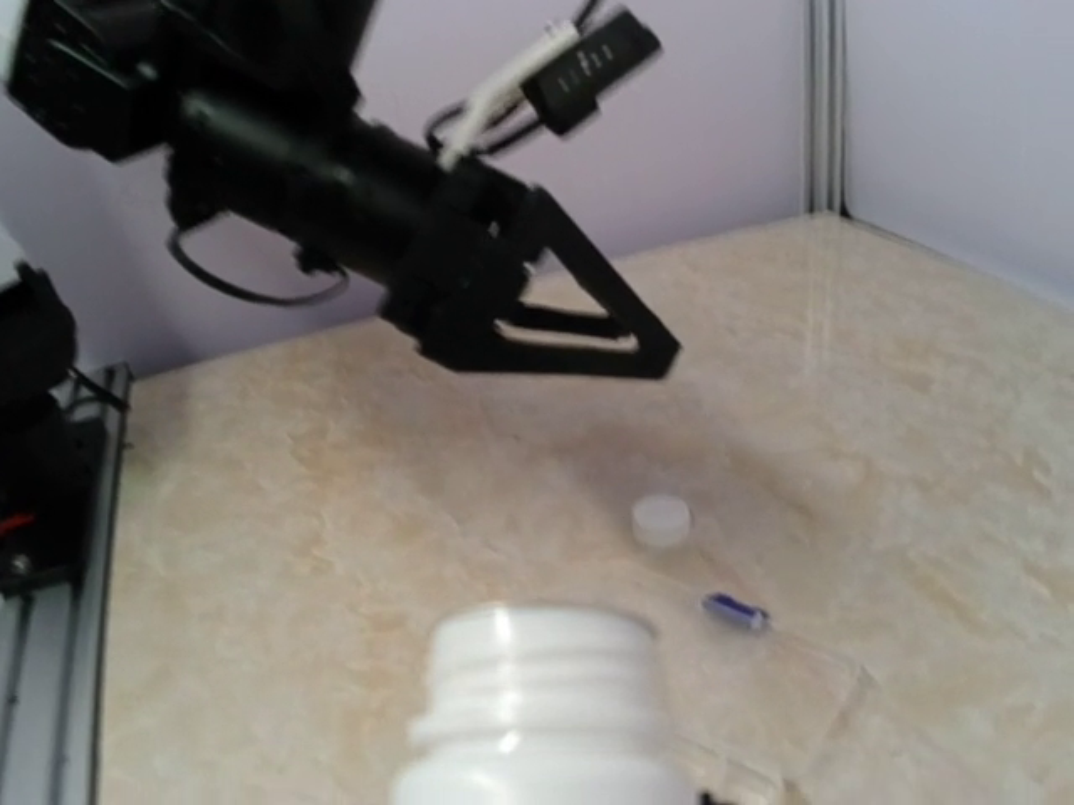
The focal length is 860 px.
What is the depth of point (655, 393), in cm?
56.4
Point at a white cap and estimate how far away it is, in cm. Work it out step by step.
Location: (662, 519)
Edge pixels: (633, 521), (690, 521)
Span in pixels = 690 - 633 = 57 px
Actual span ≈ 2.9 cm
Depth = focal length · actual span / span in pixels = 860 · 2.9 / 57 = 43.8 cm
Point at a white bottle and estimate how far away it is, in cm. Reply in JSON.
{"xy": [546, 713], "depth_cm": 7.9}
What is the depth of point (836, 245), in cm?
77.6
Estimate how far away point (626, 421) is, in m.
0.536
